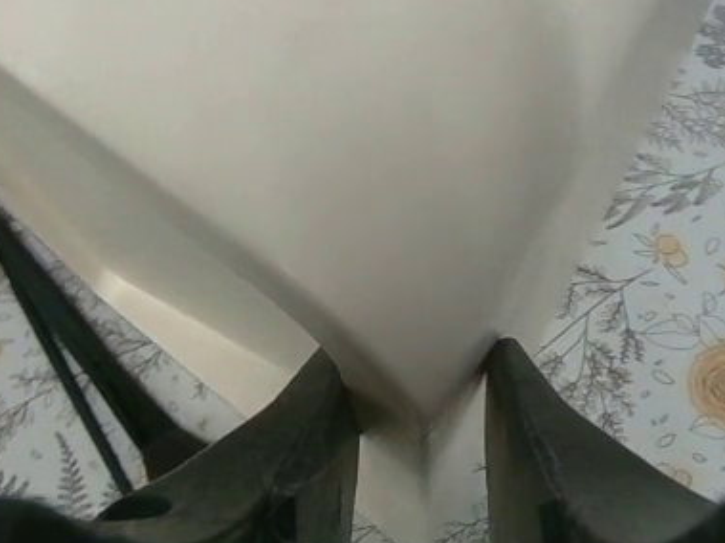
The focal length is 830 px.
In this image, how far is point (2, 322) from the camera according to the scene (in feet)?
1.271

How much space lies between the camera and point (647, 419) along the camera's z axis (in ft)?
1.145

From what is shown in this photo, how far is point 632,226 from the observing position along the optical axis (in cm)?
38.6

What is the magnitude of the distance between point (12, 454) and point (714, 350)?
1.010ft

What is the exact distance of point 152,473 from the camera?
1.135 ft

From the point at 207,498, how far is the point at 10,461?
12.52 inches

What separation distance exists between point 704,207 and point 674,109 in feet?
0.185

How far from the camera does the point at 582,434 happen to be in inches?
3.74

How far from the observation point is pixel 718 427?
0.346 metres

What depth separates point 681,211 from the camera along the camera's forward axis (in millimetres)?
387

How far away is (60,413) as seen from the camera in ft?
1.210

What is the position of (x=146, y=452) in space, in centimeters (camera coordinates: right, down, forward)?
(-8.9, 7.5, 35.2)

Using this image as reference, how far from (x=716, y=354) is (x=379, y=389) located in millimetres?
276

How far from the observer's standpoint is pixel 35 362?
37.9 centimetres

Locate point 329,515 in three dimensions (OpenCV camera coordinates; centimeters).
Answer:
(-0.4, 2.8, 9.8)

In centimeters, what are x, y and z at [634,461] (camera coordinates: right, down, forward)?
(2.9, 2.0, 8.7)

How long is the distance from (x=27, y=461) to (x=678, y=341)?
287 millimetres
